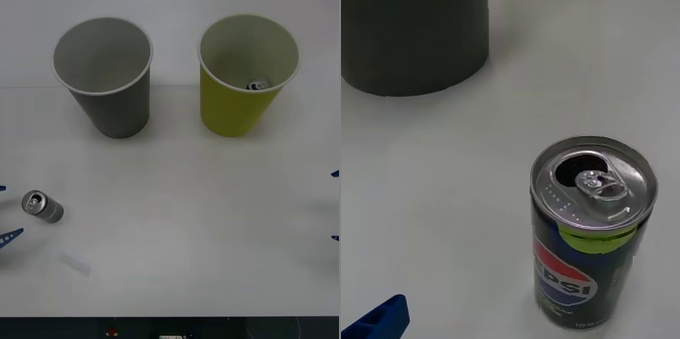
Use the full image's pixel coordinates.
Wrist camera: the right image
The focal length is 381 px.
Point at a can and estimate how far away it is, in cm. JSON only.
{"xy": [591, 233], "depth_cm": 14.6}
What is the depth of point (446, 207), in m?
0.280
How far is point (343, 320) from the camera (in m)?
0.225
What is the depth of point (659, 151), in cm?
32.2
